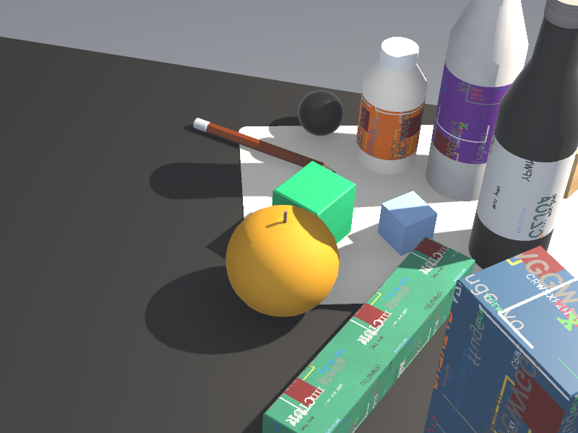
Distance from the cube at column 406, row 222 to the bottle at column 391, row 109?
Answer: about 10.2 centimeters
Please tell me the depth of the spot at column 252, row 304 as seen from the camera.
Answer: about 75.5 centimeters
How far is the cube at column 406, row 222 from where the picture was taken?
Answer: about 81.9 centimeters
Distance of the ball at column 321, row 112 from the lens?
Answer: about 91.6 centimeters
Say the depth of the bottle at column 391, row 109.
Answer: about 86.5 centimeters
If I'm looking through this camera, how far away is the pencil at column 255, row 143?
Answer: about 91.9 centimeters
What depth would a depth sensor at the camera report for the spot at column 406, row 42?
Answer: about 86.2 centimeters
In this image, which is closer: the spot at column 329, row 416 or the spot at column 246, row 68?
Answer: the spot at column 329, row 416
